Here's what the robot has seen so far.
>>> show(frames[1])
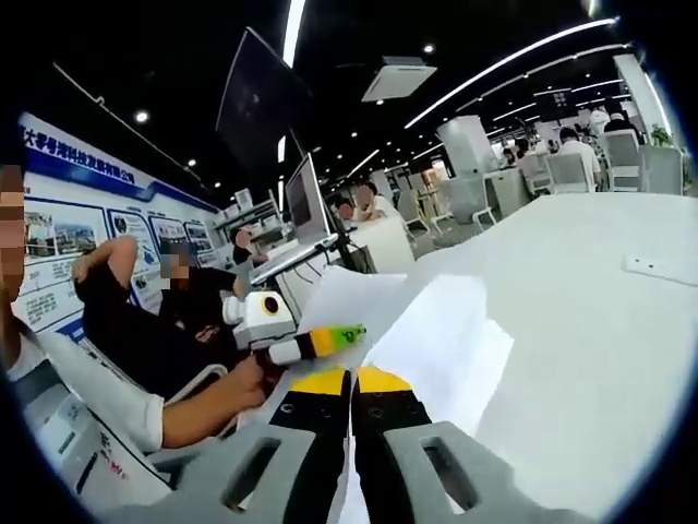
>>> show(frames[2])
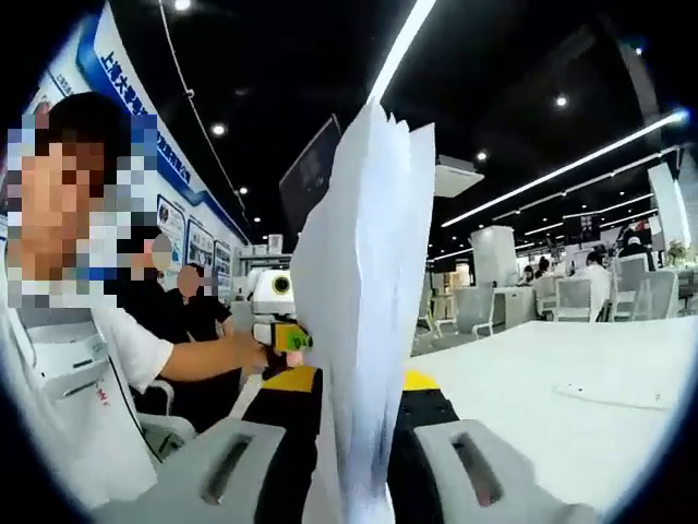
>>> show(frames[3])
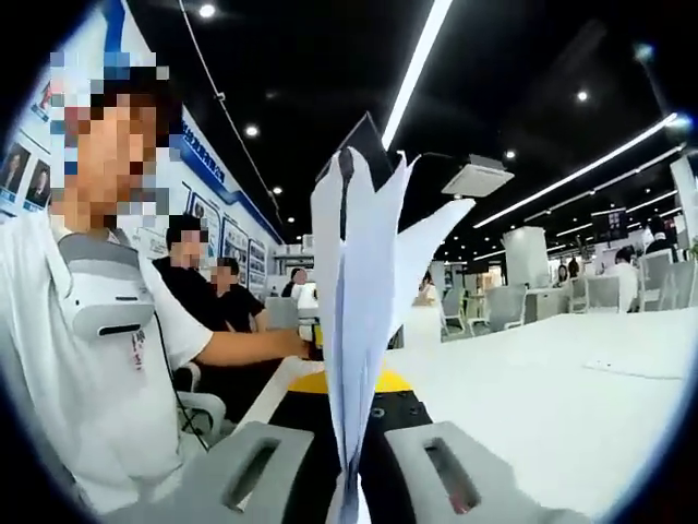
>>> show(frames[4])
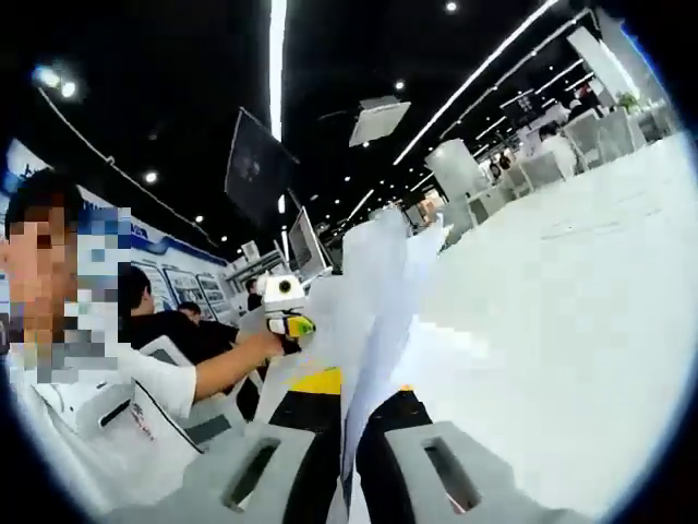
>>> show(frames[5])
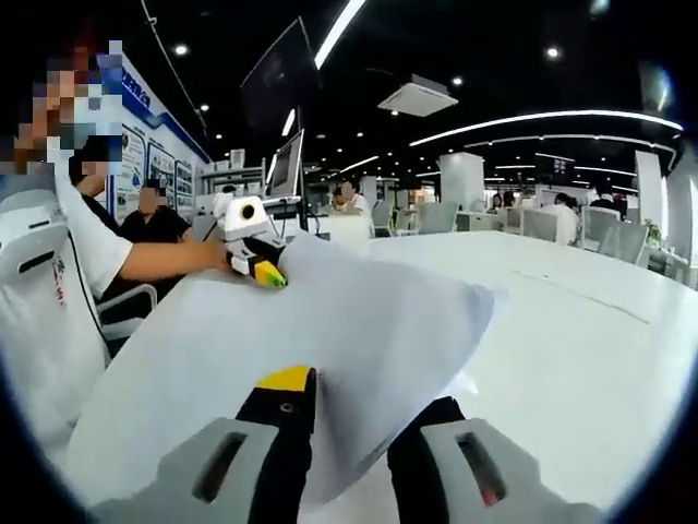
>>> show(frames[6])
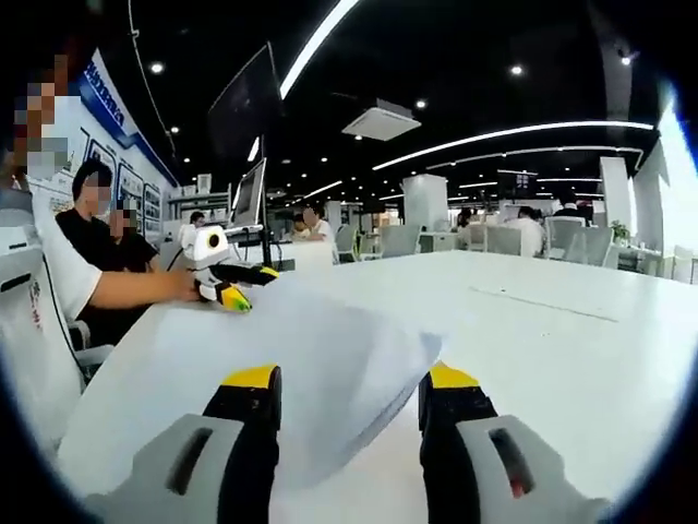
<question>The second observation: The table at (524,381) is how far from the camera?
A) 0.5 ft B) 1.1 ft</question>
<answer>B</answer>
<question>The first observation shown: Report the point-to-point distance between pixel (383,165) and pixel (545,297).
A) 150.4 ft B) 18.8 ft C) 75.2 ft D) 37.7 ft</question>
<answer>B</answer>
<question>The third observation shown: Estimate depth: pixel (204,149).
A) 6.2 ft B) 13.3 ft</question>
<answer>A</answer>
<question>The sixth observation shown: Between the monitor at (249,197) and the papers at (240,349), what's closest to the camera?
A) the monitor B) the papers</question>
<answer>B</answer>
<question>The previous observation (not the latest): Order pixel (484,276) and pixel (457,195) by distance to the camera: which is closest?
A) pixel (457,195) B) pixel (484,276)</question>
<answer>B</answer>
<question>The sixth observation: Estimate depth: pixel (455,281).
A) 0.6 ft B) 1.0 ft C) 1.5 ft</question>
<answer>C</answer>
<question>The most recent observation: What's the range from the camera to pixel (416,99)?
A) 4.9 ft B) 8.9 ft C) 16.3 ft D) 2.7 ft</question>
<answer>B</answer>
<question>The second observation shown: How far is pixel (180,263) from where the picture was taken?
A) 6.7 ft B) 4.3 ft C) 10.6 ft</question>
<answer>A</answer>
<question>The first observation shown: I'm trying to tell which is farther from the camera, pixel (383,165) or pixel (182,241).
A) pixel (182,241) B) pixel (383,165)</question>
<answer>B</answer>
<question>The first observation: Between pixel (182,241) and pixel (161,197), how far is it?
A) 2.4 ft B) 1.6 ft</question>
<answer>A</answer>
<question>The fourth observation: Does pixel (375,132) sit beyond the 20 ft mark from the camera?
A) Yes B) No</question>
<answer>B</answer>
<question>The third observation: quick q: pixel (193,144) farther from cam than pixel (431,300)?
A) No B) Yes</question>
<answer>A</answer>
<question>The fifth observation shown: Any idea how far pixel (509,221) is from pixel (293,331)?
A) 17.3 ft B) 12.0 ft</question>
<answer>B</answer>
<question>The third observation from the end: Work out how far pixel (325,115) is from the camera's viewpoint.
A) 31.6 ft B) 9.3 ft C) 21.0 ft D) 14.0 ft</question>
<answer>B</answer>
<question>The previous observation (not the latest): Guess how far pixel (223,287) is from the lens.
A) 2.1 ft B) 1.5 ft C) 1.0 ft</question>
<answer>C</answer>
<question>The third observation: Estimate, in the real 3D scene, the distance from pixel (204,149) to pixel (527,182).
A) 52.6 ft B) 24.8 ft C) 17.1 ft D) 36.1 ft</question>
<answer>C</answer>
